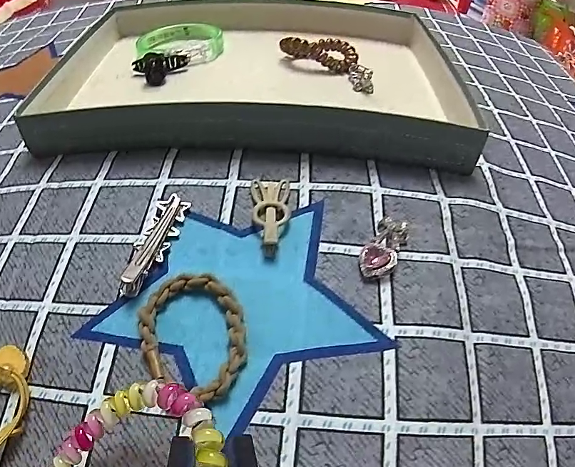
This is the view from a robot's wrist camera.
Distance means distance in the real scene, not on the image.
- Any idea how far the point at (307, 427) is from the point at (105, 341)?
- 9.3 cm
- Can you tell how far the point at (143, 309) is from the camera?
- 17.7 cm
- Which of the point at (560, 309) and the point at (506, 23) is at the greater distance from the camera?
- The point at (506, 23)
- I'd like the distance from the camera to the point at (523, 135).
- 31.2 cm
